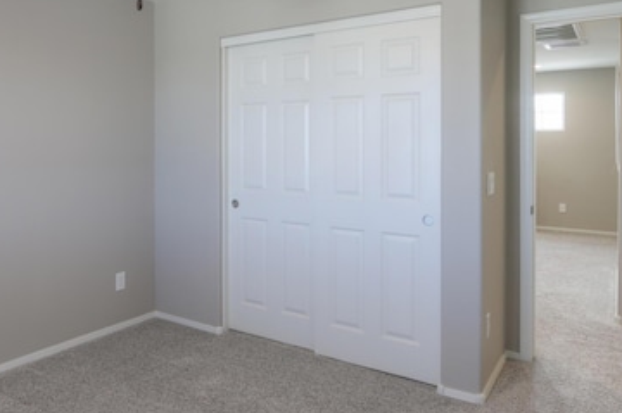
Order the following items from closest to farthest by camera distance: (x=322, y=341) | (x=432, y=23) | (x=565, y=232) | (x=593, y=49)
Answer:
(x=432, y=23) → (x=322, y=341) → (x=593, y=49) → (x=565, y=232)

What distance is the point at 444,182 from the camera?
295cm

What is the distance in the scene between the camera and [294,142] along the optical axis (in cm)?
350

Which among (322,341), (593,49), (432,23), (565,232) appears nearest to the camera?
(432,23)

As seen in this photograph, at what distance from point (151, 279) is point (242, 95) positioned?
62.5 inches

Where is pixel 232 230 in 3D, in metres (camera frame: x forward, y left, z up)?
(3.82, 0.57, -0.17)

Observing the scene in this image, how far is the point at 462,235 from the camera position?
2938mm

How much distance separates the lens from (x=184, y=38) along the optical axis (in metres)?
3.79

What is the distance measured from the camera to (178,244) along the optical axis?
3.99 metres

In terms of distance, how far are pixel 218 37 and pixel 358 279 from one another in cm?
190

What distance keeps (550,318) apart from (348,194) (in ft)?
7.01

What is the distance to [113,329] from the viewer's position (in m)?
3.77

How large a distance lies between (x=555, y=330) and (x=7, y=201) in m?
3.79

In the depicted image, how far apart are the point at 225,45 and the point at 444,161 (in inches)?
68.3

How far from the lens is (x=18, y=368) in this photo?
312 cm

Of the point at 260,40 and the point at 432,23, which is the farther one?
the point at 260,40

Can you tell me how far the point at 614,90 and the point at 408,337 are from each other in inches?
254

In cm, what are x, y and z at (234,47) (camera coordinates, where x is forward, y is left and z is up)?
(366, 55, 112)

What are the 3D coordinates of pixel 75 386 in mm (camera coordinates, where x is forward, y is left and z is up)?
(2941, 1311, -988)

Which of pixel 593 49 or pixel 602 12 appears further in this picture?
pixel 593 49

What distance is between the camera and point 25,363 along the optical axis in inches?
125

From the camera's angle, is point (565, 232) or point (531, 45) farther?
point (565, 232)

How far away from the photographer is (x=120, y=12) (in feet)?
11.8
